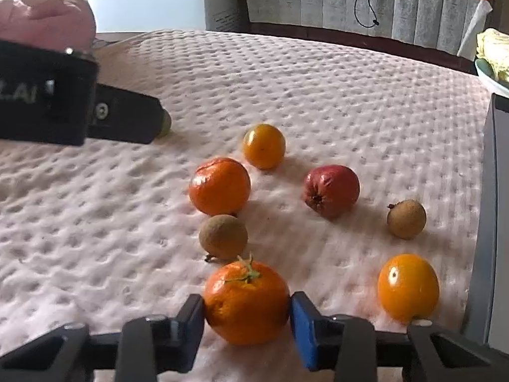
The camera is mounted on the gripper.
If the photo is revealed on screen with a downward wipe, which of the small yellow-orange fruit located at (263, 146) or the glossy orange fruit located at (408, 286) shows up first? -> the small yellow-orange fruit
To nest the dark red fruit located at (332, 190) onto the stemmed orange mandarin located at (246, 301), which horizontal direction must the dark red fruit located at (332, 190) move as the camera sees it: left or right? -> left
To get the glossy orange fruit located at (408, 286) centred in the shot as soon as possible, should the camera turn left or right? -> right
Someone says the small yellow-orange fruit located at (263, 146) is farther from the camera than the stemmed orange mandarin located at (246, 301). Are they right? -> yes
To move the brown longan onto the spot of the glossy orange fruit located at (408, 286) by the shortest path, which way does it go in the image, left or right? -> right
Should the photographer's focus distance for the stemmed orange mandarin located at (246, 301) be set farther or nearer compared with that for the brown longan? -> nearer
